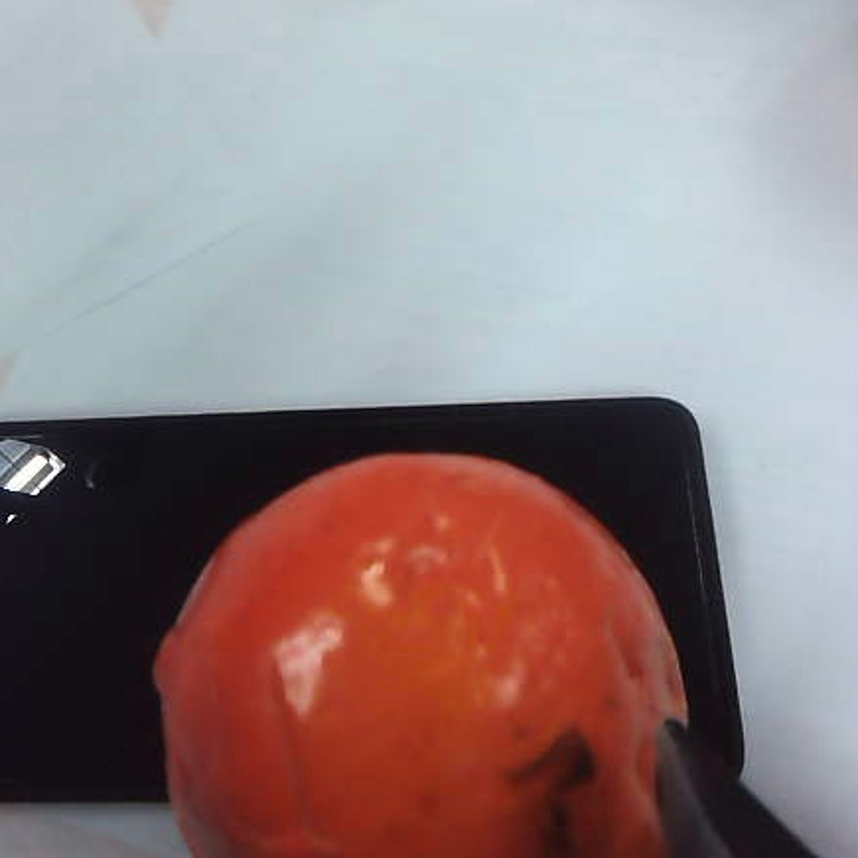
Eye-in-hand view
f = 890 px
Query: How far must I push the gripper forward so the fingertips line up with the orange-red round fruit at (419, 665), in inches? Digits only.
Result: 0.5
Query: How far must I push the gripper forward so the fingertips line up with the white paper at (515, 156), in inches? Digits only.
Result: 6.5
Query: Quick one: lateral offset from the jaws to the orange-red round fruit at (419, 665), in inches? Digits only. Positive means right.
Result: +0.5
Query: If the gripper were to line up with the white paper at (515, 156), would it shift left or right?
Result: right
